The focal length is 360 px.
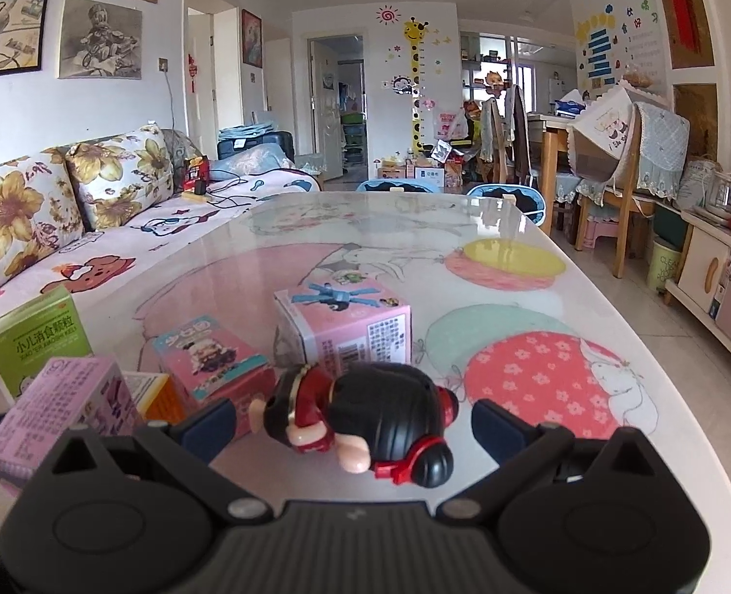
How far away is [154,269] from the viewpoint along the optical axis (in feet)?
1.385

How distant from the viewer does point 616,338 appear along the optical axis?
0.800 feet

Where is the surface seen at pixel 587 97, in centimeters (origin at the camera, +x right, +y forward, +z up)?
(177.8, 217.8, 162.1)

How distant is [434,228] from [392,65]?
3664 mm

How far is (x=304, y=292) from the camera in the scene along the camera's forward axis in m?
0.225

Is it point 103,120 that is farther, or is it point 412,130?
point 412,130

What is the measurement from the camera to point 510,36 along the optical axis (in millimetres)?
3330

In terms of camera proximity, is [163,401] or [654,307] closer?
[163,401]

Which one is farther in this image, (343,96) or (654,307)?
(343,96)

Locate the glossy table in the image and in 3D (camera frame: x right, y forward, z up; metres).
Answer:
[407,229], at (0.061, 0.527, 0.100)

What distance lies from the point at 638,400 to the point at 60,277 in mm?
1053

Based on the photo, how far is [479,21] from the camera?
3.232 metres

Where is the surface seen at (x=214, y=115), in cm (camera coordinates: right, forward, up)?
(-116.3, 241.5, 143.7)

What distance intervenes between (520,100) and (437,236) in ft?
5.269

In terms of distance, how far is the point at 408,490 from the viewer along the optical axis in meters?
0.142

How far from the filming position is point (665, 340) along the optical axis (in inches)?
37.61

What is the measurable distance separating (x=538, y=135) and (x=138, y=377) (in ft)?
6.605

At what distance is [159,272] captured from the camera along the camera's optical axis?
41.3cm
